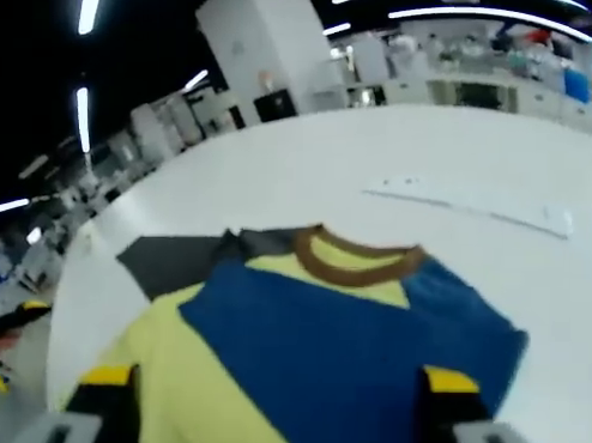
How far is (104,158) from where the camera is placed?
171.66 inches

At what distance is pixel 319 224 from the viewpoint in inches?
12.06

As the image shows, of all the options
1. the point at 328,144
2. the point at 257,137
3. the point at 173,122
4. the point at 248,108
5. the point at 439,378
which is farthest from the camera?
the point at 173,122

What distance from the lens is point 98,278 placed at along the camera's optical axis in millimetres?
420

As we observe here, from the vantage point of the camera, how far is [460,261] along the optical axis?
19.6 centimetres

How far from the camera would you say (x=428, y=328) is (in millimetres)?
152

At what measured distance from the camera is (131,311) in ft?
0.925

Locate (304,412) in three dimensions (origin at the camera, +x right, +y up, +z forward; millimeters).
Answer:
(9, -121, 127)

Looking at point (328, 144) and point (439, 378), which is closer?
point (439, 378)

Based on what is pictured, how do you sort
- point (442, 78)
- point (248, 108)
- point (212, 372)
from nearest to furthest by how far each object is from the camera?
point (212, 372), point (442, 78), point (248, 108)

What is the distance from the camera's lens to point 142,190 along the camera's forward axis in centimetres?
105.7

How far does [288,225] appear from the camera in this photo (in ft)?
1.104

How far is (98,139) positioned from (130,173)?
1.171m

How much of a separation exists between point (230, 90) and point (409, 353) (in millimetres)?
3438

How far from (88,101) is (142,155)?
199.7cm

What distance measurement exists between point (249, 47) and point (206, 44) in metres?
0.778

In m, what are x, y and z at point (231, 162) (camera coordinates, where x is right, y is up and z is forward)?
(-0.199, 0.191, 0.765)

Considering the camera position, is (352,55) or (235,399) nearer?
(235,399)

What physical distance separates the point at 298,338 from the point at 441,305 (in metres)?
0.115

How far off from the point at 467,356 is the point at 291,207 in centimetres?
30.1

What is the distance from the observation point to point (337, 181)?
1.331 feet

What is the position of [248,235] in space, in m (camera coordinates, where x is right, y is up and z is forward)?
(-0.062, -0.018, 0.324)

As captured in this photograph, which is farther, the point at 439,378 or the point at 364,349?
the point at 364,349
